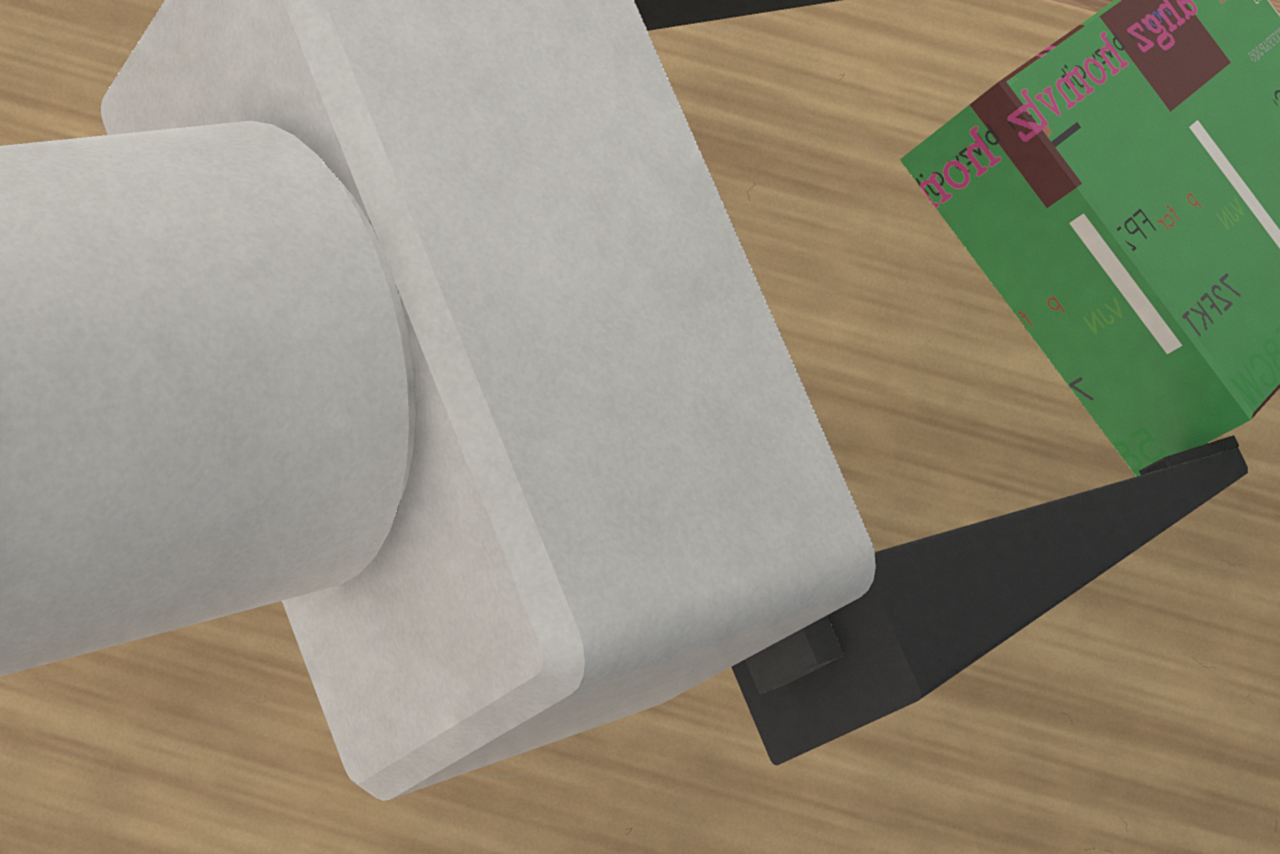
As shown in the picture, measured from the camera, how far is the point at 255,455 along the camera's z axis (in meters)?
0.223

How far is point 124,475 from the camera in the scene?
8.39 inches

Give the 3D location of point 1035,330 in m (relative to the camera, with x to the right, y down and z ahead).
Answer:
(0.069, -0.017, 0.355)

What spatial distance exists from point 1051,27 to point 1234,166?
0.160 m

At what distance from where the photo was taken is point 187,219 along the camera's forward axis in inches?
8.79

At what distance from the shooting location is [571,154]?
0.840ft

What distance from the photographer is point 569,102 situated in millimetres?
259

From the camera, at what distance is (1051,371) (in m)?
0.497

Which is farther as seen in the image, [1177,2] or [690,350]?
[1177,2]

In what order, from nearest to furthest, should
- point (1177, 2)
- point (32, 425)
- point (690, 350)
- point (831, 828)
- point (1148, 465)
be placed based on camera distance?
1. point (32, 425)
2. point (690, 350)
3. point (1148, 465)
4. point (1177, 2)
5. point (831, 828)

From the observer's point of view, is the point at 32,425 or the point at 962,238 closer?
the point at 32,425

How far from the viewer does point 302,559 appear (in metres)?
0.237

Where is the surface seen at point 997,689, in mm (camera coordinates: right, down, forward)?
(85, 62, 484)

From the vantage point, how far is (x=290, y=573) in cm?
23.8

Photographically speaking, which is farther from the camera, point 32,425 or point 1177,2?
point 1177,2

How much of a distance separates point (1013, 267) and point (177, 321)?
177 mm

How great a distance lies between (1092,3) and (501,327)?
1263 millimetres

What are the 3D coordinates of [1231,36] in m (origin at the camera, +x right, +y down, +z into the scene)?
(0.109, -0.072, 0.378)

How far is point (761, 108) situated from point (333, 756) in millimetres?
189

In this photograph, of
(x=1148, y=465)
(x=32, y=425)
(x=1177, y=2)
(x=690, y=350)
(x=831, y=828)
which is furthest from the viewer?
(x=831, y=828)

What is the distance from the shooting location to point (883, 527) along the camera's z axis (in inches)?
19.32

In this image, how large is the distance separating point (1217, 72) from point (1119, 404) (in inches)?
2.65

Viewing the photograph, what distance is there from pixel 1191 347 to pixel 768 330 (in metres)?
0.106
